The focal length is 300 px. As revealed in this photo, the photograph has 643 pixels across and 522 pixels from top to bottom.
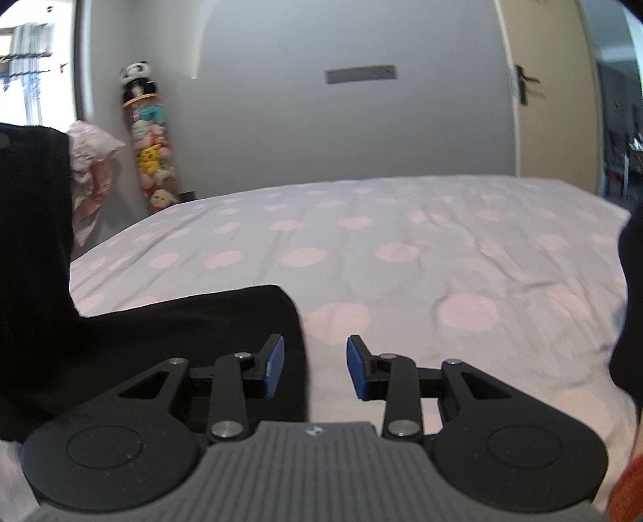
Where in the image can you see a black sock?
(631, 304)

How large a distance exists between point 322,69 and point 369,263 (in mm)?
1637

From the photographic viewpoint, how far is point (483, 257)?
0.40 meters

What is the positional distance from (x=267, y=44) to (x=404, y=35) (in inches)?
33.67

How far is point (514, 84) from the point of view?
4.092 ft

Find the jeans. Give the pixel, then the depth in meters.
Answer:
(168, 333), 0.303 meters

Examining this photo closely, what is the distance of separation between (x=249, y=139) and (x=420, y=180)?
1.29 metres

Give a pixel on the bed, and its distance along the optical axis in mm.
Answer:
(402, 249), 460 mm

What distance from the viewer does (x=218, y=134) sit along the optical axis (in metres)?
1.82

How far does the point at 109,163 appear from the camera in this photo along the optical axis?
139.2 centimetres

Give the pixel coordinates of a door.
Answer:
[551,105]

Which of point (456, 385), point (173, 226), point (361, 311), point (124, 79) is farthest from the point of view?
point (124, 79)

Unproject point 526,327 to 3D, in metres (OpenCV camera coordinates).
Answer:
(0.221, 0.060, 0.257)

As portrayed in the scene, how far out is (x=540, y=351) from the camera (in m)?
0.22

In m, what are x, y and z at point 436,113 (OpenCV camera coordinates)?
(0.715, -0.937, 1.520)

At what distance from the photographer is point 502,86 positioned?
1.32 metres

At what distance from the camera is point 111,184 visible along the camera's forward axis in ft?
4.82

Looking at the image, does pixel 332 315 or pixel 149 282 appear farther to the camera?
pixel 149 282

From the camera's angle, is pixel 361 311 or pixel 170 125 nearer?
pixel 361 311

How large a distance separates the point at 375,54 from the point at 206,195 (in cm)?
148.2

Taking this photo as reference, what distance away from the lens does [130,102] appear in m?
1.54
